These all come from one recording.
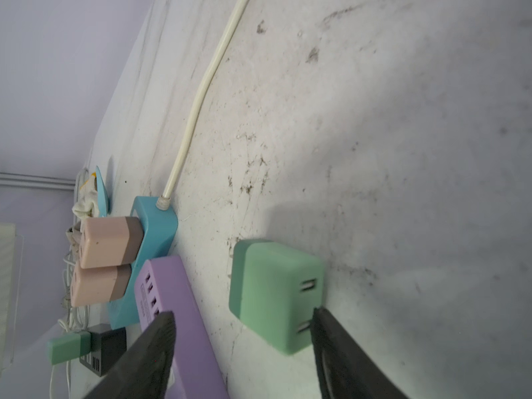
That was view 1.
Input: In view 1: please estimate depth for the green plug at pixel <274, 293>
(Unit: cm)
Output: 10.6 cm
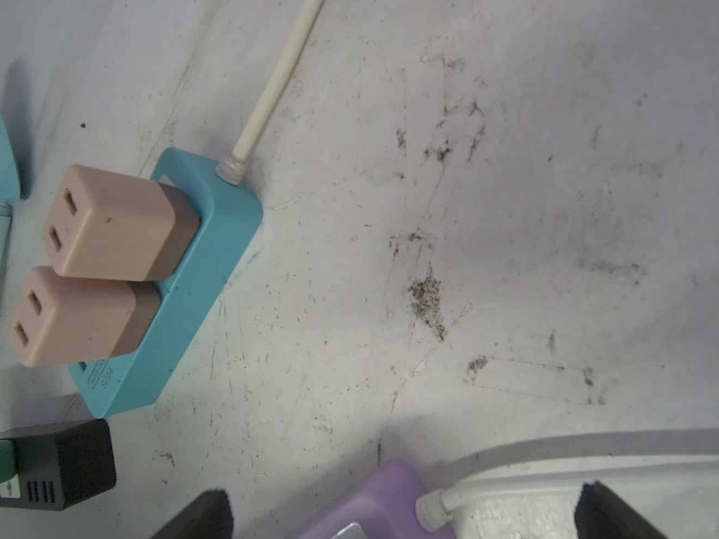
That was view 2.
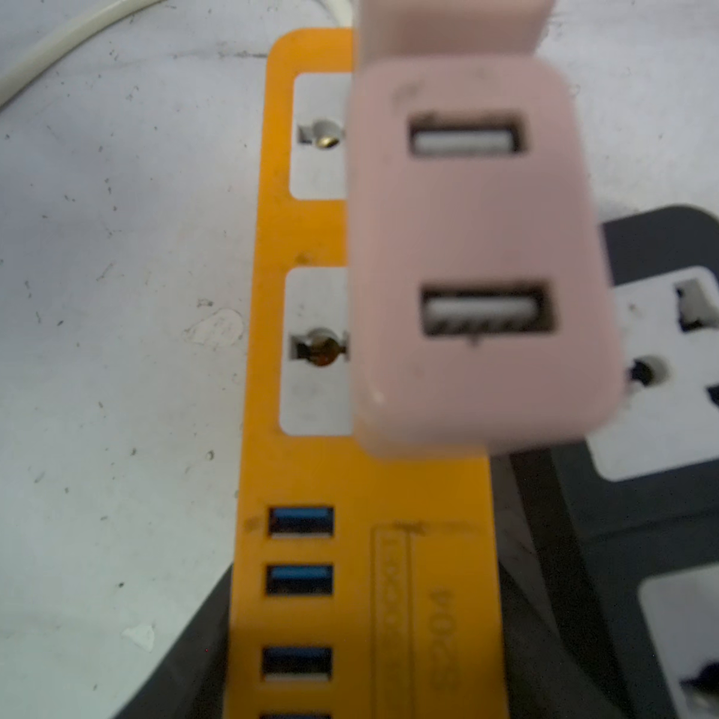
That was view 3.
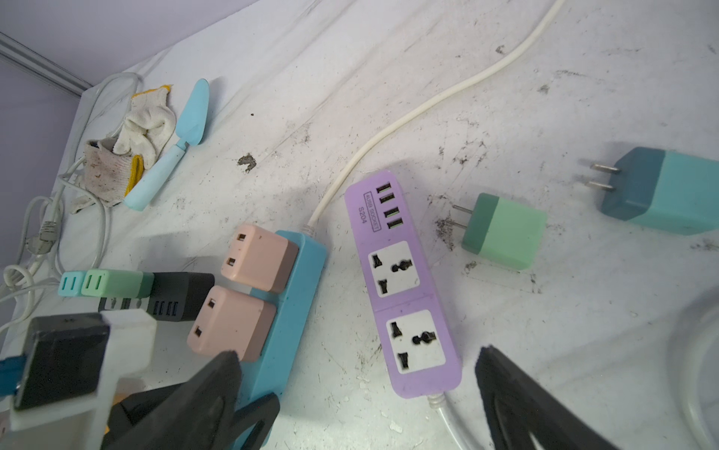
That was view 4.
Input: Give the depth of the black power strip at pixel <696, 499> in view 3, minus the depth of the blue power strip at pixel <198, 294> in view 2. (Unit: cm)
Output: -13.6 cm
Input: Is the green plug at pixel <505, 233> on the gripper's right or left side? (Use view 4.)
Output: right
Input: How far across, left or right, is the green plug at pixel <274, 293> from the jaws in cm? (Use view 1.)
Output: 1.7 cm right
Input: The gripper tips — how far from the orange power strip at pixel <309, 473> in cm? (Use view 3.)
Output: 3.8 cm
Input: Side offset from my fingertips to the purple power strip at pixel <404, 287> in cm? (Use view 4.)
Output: 3.9 cm right
